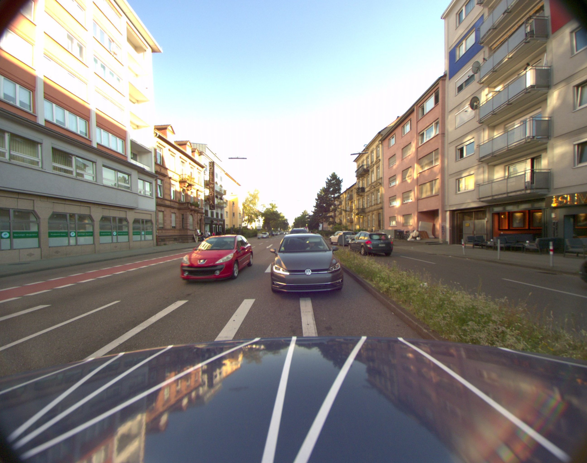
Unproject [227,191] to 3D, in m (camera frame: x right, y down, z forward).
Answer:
(-16.26, -10.19, 50.14)

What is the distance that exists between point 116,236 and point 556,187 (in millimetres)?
30705

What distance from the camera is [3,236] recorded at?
11111 millimetres

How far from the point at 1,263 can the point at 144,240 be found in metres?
10.8

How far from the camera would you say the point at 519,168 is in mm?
13659

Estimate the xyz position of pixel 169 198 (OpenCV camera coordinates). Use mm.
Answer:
(-15899, -4517, 26079)

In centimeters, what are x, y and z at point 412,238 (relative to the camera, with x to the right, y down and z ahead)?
(1303, 49, 2277)

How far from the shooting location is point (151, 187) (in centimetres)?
2277

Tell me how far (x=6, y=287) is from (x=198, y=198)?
28209 mm

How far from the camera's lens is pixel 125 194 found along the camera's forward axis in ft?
61.4

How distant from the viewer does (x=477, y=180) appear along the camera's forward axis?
15761 millimetres

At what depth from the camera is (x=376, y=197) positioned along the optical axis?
34.4 metres

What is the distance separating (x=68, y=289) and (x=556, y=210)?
73.6ft

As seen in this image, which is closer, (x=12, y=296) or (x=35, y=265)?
(x=12, y=296)

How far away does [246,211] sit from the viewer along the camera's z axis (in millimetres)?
57030

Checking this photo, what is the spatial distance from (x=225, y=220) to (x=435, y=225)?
132 ft

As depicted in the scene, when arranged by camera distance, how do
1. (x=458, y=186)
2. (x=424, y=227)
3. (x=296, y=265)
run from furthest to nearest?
(x=424, y=227) > (x=458, y=186) > (x=296, y=265)

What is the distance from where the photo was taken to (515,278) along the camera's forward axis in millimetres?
7137

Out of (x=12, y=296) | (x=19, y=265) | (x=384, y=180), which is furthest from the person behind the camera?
(x=384, y=180)

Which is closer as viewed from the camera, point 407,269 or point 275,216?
point 407,269

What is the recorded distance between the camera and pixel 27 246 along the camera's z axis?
12079 mm

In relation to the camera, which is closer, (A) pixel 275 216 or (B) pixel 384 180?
(B) pixel 384 180

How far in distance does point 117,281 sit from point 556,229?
21217 mm
